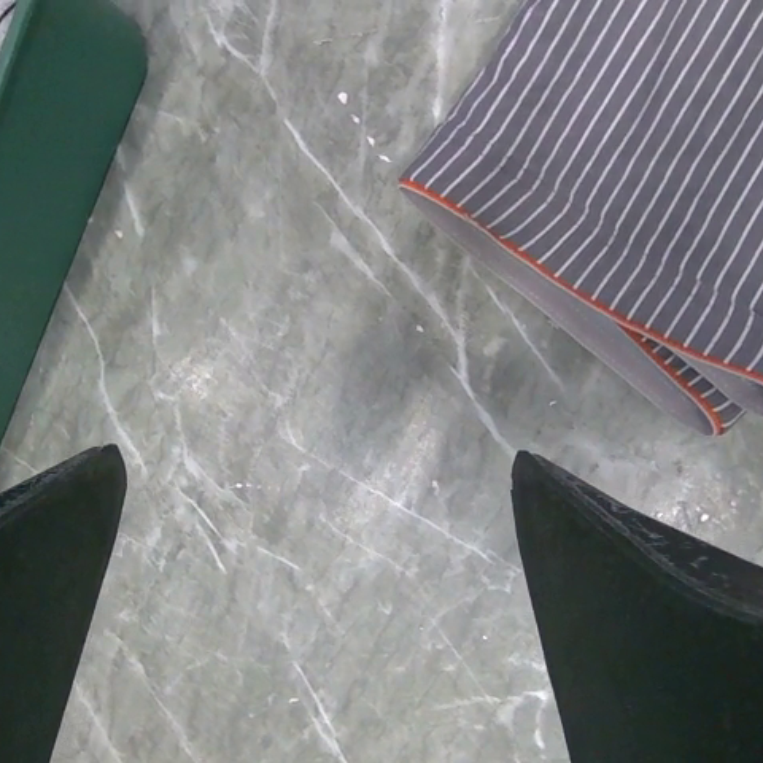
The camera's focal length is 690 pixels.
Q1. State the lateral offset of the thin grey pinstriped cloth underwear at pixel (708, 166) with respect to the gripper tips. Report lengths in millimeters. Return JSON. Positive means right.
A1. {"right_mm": 133}

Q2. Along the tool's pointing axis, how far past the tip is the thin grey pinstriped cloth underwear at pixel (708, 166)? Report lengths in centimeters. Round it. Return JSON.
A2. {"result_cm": 13}

